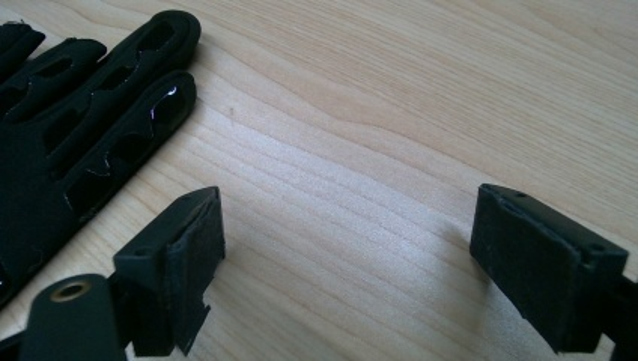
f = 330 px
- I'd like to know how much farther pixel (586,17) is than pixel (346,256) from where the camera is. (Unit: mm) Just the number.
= 57
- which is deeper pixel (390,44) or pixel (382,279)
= pixel (390,44)
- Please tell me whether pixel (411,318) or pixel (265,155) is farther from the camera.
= pixel (265,155)
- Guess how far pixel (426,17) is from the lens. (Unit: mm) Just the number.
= 160
